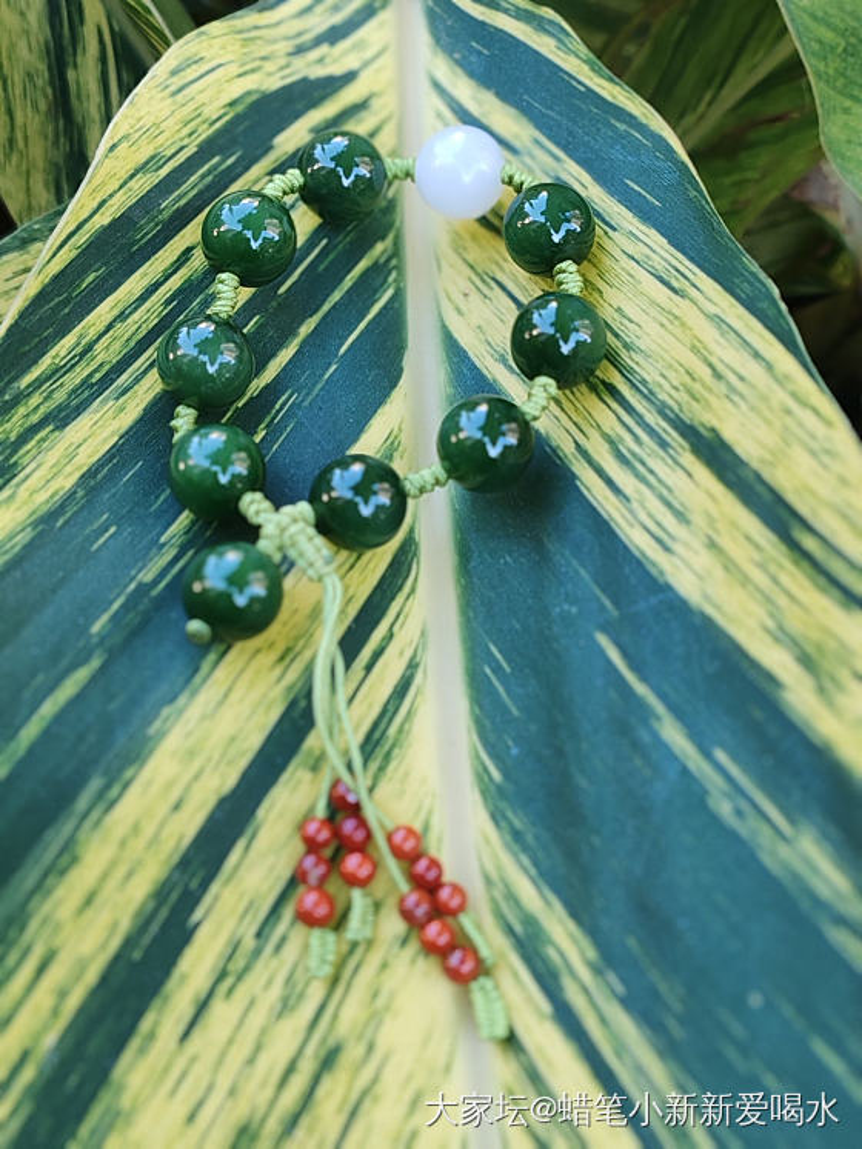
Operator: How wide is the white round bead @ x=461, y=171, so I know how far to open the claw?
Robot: 1.2 cm
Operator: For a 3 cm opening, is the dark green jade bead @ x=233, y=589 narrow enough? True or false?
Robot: True
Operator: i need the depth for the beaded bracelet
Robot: 18.6 cm
